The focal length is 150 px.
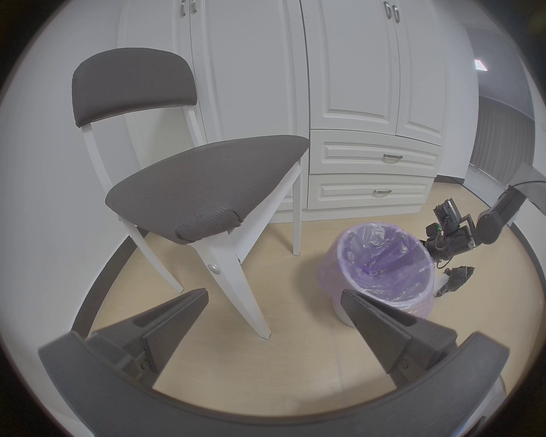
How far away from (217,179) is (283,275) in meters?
0.47

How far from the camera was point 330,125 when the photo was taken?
1.572 ft

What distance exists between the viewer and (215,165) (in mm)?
186

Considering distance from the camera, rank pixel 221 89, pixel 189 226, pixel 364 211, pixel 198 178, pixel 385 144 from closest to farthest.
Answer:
pixel 189 226 < pixel 198 178 < pixel 221 89 < pixel 385 144 < pixel 364 211

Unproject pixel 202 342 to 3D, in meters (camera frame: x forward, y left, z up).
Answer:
(0.336, 0.210, -0.370)

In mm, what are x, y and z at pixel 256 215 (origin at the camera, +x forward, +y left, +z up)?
(184, 21, 5)

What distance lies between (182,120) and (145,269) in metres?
0.69

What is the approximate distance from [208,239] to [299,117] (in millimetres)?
548

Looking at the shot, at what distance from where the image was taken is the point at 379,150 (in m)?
0.52

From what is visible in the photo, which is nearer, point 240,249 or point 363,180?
point 240,249

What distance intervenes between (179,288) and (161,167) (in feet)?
1.46

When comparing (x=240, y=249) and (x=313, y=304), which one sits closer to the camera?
(x=240, y=249)

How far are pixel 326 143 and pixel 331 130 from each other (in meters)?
0.05

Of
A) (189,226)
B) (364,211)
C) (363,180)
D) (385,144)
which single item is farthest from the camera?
(364,211)

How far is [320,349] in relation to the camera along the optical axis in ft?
1.02

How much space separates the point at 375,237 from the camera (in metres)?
0.34

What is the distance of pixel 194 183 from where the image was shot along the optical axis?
14.3 centimetres

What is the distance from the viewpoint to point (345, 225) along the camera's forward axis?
2.373ft

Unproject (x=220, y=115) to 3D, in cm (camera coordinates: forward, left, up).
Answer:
(45.9, 19.2, 38.6)

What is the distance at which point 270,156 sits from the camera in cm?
19.7

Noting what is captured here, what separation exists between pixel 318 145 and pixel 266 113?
23.2 centimetres

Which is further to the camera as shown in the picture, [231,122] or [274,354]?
[231,122]

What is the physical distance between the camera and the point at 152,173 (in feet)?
0.72
